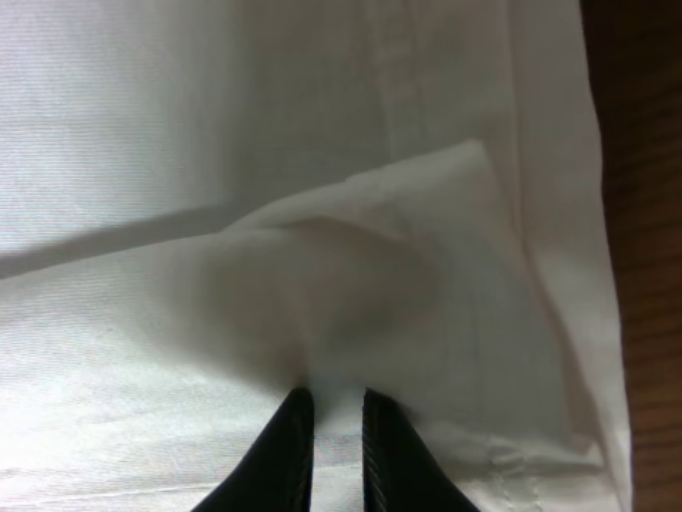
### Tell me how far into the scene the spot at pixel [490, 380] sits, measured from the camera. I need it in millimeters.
Roughly 88 millimeters.

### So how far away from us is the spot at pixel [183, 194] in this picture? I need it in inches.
3.2 inches or so.

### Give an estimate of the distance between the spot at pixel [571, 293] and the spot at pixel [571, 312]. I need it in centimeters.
The distance is about 0.4 centimeters.

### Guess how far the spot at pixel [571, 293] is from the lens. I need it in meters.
Estimated at 0.083 meters.

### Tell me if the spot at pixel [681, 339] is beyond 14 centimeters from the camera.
No

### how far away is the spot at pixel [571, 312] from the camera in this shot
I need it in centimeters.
Around 8.4 centimeters.

